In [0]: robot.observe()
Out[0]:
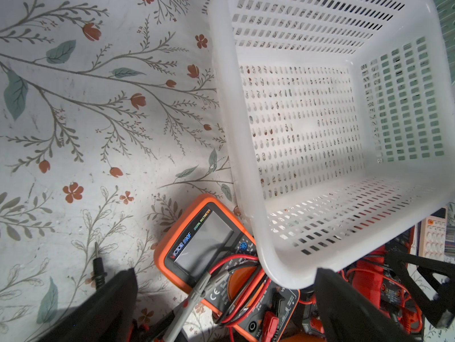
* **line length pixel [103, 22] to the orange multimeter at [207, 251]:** 9.5 inches
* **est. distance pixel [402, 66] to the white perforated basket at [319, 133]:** 6.2 inches
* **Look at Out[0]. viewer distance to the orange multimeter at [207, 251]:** 7.2 inches
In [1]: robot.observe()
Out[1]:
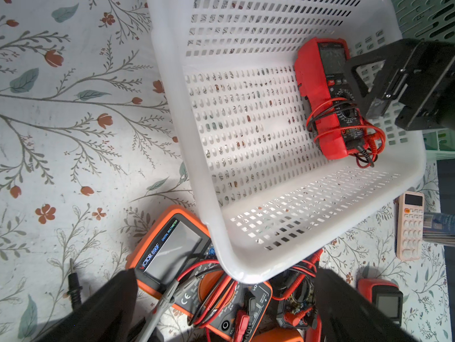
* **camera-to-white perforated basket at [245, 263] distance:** 6.3 inches
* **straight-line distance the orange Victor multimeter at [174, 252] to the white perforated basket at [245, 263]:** 3.1 inches
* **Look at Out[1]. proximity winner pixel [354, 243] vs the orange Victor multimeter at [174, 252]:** the orange Victor multimeter at [174, 252]
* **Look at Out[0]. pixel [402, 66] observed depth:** 12.0 inches
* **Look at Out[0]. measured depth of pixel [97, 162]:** 7.3 inches
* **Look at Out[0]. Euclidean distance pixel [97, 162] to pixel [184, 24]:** 7.1 inches
